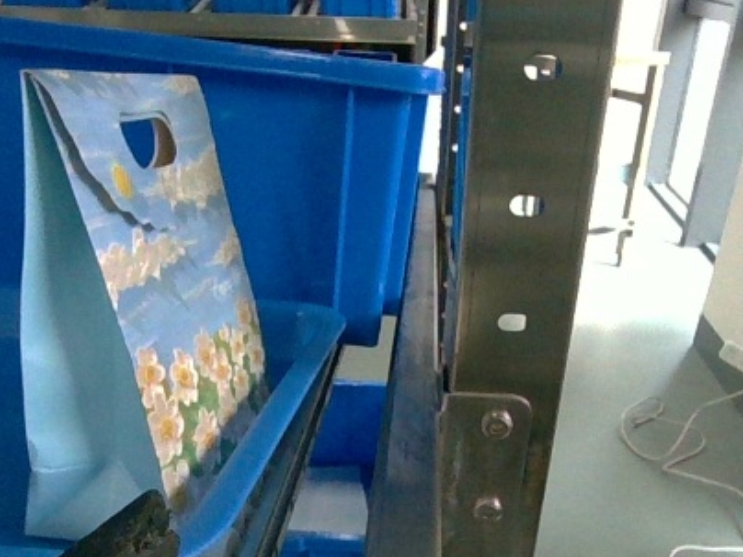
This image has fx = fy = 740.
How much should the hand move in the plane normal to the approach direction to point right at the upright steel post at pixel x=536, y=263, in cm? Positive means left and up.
-3.3, -3.8
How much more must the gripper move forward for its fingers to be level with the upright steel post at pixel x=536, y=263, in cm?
17.7
